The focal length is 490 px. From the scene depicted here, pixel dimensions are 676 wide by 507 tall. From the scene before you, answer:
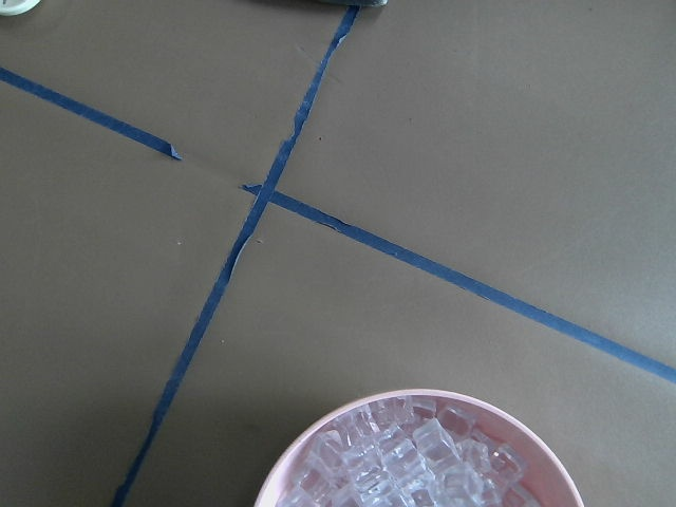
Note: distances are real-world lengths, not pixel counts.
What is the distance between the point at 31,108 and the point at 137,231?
137 mm

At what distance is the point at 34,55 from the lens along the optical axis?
1.318 feet

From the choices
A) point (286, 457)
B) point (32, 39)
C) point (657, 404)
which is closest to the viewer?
point (286, 457)

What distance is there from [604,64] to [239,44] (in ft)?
0.971

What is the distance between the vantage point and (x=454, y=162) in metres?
0.390

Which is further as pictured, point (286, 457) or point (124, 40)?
point (124, 40)

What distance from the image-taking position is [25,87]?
1.313ft

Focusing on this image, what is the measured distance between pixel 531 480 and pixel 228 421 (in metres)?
0.223

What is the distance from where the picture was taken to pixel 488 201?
388 millimetres

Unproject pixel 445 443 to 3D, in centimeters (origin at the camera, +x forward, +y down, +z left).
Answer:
(31.2, 12.2, -6.8)

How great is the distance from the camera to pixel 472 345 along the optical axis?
15.05 inches

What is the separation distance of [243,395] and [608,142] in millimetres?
353

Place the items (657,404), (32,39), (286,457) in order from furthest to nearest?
(32,39) → (657,404) → (286,457)

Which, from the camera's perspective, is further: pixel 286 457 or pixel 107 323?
pixel 107 323

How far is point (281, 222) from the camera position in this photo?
390mm

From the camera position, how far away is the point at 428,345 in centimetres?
38.3

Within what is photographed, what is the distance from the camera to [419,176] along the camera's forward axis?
390 millimetres

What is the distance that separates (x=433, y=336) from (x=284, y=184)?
0.169 m

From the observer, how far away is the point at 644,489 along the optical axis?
1.227 feet

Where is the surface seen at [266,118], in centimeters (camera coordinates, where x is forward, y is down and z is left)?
(39.5, -10.8, 5.9)

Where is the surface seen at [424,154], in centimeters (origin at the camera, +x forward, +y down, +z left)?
(39.1, -7.8, -6.8)

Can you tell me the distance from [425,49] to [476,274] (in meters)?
0.186

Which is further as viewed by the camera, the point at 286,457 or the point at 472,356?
the point at 472,356
